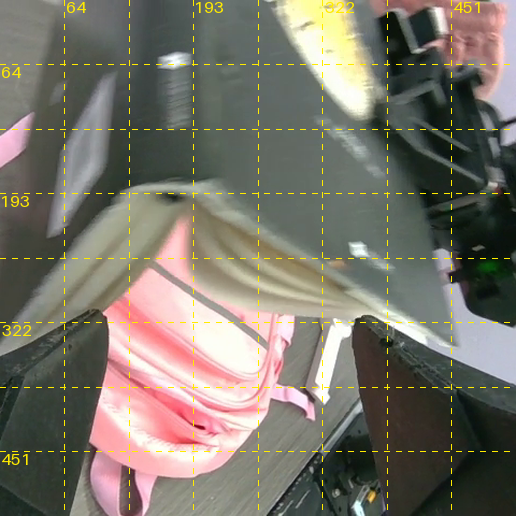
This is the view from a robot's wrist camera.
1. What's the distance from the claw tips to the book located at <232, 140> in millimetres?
65mm
